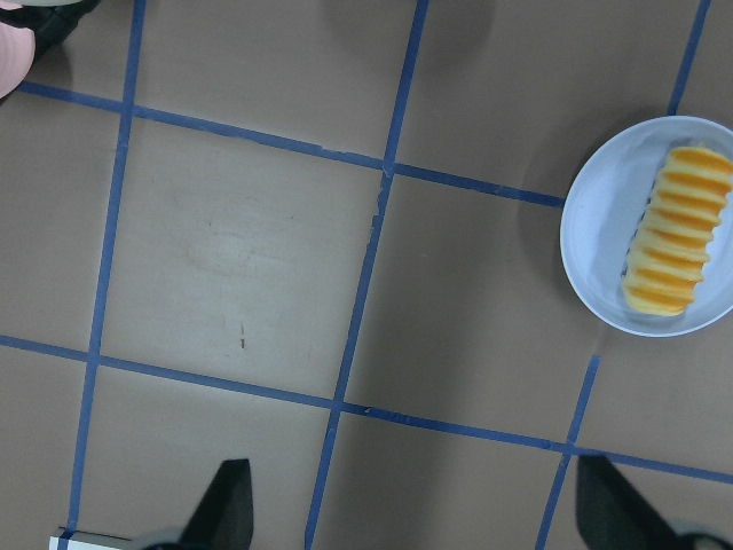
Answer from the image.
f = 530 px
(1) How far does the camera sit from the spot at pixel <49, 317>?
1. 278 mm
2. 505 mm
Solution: 2
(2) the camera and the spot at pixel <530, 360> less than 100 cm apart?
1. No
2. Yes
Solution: 2
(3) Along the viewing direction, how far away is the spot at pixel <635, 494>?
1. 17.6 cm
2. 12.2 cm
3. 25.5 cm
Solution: 2
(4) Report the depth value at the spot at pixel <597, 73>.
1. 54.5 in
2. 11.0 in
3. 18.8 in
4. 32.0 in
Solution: 3
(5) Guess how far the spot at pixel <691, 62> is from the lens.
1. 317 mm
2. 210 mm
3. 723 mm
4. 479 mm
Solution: 4
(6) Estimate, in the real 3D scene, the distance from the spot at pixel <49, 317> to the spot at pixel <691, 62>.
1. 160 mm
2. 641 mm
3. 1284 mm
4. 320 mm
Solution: 2
